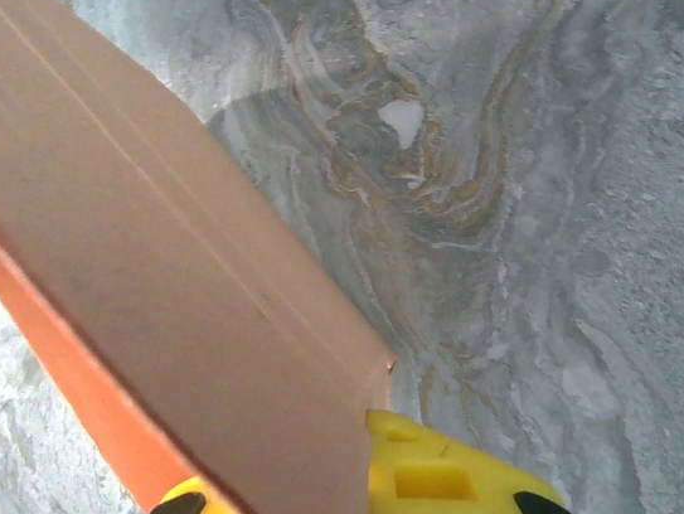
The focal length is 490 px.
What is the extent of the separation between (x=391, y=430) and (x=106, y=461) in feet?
0.620

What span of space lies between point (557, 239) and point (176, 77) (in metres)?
0.189

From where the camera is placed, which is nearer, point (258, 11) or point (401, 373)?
point (401, 373)

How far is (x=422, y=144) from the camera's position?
0.688ft

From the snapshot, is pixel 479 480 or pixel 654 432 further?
pixel 654 432

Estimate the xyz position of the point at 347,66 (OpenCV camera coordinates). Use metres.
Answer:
(0.002, -0.086, 0.220)

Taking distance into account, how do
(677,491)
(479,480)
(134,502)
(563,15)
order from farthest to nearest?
(134,502) → (563,15) → (677,491) → (479,480)

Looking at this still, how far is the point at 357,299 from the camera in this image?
0.693 feet

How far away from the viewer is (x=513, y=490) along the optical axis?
0.063 m

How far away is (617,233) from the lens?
0.190 metres

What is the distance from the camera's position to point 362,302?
0.210 metres

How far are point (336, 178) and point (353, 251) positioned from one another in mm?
33

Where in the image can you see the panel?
(163, 277)

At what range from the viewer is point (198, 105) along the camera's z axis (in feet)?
0.767

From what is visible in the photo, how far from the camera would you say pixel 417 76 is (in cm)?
21.2

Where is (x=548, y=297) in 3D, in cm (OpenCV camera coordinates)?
(8.3, 1.6, 19.4)

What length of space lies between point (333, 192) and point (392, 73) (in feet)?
0.191

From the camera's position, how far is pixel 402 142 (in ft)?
0.695
